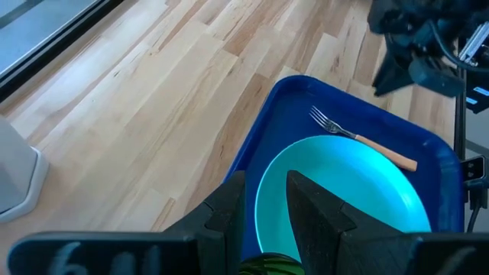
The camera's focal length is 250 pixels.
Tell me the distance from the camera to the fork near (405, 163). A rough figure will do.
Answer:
16 inches
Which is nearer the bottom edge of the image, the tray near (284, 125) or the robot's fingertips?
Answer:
the robot's fingertips
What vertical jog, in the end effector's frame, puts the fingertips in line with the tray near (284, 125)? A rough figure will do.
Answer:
3 inches down
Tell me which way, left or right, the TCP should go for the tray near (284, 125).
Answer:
right
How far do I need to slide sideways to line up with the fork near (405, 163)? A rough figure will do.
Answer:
10 inches to the right
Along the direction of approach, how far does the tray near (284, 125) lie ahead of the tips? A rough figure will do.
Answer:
13 inches
